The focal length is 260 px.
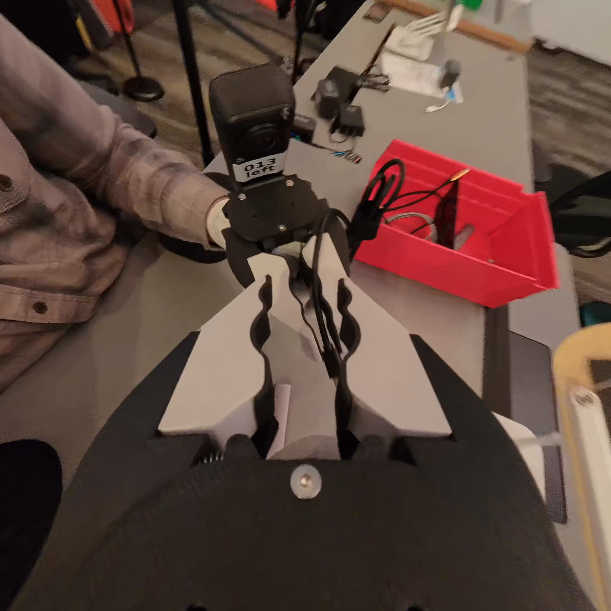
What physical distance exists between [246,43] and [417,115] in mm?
2358

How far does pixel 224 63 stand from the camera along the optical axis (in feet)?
6.688

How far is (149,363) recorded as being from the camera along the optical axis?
330 mm

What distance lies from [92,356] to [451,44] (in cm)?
166.6

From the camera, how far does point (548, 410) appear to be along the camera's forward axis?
1.273 ft

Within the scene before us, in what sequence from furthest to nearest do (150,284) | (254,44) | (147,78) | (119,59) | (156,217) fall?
(254,44) > (119,59) > (147,78) > (150,284) > (156,217)

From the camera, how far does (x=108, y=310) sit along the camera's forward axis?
13.80 inches

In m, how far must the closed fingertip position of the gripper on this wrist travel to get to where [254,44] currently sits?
3.007

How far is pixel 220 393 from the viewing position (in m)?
0.071

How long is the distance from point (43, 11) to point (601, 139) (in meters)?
4.159

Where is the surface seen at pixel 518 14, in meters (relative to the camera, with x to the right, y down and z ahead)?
(1.065, -1.456, 1.284)

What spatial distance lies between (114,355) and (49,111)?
0.272 metres

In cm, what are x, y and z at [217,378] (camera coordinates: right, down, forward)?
(-2.6, 2.1, 7.5)

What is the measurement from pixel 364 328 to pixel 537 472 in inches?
17.20

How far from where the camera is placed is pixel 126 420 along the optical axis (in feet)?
0.209

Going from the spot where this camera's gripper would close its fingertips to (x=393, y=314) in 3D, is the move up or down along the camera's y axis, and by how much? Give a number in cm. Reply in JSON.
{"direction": "down", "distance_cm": 2.9}

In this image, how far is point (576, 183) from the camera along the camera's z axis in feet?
3.805

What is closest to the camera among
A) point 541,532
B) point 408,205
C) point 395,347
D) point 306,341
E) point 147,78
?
point 541,532

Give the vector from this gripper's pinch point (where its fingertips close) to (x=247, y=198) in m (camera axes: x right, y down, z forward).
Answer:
(-0.046, -0.070, 0.051)

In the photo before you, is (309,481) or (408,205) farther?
(408,205)

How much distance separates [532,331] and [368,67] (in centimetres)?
100.0

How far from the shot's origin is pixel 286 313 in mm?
179

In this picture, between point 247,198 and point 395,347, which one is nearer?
point 395,347

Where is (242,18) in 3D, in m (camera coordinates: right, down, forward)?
(-0.589, -2.662, 2.379)

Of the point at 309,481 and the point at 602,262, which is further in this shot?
the point at 602,262

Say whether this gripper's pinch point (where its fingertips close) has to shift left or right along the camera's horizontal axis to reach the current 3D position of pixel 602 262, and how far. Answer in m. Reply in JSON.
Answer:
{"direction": "right", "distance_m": 1.956}

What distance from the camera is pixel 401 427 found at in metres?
0.063
